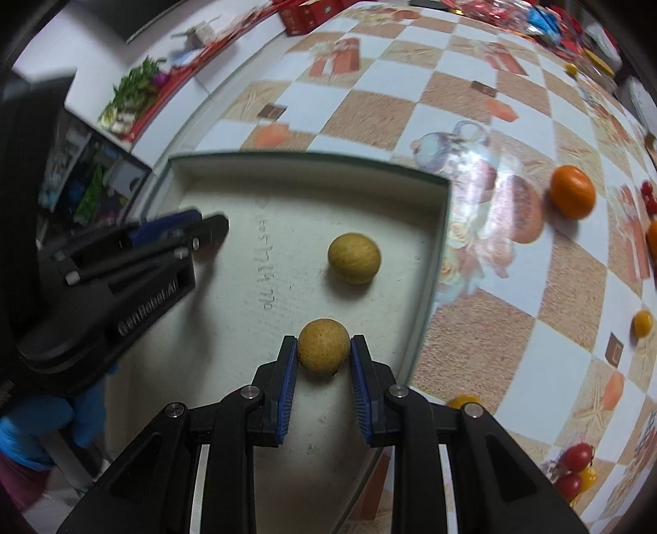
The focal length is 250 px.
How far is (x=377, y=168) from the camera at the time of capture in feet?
0.40

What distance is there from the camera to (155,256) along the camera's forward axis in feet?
0.30

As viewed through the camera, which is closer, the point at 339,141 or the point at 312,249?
the point at 312,249

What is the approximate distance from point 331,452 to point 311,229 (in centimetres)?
13.6

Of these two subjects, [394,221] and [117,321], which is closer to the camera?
[117,321]

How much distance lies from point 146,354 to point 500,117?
360mm

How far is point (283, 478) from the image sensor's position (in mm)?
124

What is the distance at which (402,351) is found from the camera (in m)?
0.13

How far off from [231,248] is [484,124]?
0.22 meters

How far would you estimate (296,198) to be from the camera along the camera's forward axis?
160mm

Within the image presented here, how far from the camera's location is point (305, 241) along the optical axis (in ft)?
0.50

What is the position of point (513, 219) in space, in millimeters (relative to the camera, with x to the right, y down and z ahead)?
(123, -39, 125)

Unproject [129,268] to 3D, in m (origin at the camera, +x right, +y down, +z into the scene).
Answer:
(-0.079, -0.005, 0.081)

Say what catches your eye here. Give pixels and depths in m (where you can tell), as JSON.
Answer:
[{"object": "round tan longan fruit", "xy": [324, 346], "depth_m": 0.108}, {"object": "orange tangerine", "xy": [571, 192]}]

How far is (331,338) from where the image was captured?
0.359 ft

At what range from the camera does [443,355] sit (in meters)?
0.12

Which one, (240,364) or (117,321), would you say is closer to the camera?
(117,321)

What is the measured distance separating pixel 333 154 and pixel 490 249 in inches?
4.25
